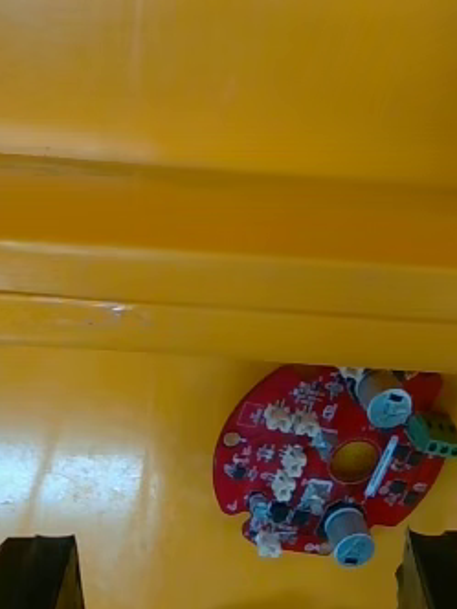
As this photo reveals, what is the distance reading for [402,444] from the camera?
28.0 cm

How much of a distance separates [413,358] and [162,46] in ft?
0.403

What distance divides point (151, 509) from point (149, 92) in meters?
0.164

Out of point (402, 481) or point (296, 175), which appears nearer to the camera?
point (296, 175)

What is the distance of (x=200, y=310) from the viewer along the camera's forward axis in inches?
7.52

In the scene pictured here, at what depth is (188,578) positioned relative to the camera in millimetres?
312

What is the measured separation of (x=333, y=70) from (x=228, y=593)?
0.218m

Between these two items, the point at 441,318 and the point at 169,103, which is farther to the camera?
the point at 169,103

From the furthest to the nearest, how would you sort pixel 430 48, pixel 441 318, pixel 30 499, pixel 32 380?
pixel 30 499
pixel 32 380
pixel 430 48
pixel 441 318

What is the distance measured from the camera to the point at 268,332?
0.194 metres

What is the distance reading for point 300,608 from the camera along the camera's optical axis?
0.320m

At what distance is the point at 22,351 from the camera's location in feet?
0.878

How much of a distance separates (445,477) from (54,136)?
7.81 inches

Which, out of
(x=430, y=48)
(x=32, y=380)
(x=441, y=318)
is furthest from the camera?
(x=32, y=380)

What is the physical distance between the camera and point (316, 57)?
0.224m

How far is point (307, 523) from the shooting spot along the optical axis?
289 mm

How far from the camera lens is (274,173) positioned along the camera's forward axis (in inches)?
9.45

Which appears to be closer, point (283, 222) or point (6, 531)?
point (283, 222)

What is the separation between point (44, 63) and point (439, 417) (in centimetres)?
18.8

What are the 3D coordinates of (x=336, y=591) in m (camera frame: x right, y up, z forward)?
(0.046, -0.119, 0.317)

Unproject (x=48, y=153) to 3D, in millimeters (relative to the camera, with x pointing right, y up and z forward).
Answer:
(-60, 50, 237)

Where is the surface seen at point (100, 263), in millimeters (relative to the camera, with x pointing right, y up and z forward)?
(-33, 11, 185)

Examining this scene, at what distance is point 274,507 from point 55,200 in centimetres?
14.4
